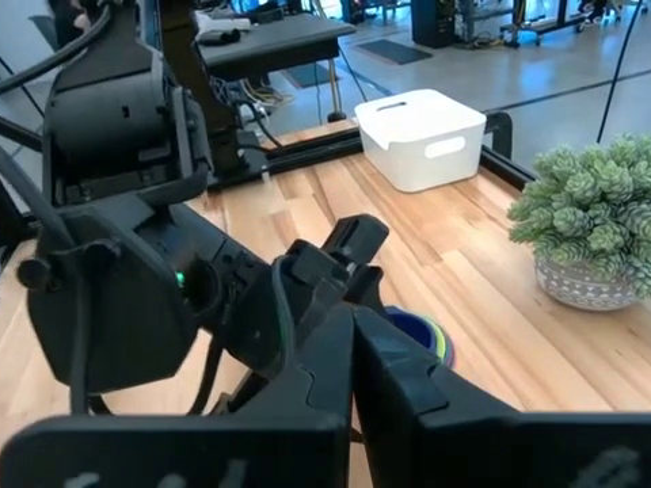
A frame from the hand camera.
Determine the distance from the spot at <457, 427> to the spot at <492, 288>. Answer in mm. about 427 mm
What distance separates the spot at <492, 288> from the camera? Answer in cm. about 44.7 cm
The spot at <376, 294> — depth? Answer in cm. about 28.8 cm
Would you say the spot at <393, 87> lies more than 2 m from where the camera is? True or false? true
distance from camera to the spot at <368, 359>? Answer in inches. about 3.3 in
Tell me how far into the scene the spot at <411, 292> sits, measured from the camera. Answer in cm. about 46.1 cm
